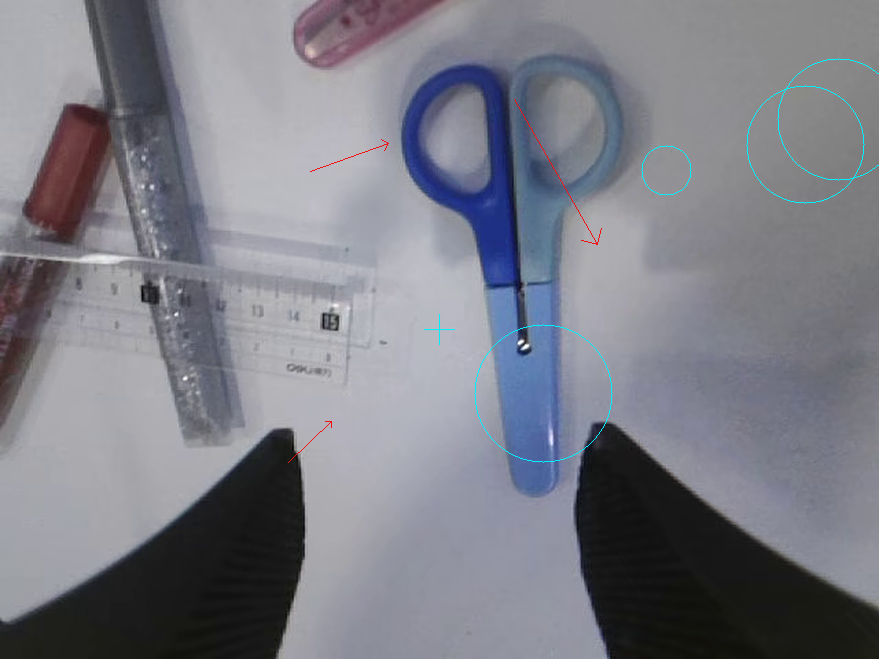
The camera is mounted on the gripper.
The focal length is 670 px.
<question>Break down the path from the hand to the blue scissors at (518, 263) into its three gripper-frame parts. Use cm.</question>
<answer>Right by 2.3 centimetres / up by 0.9 centimetres / forward by 6.6 centimetres</answer>
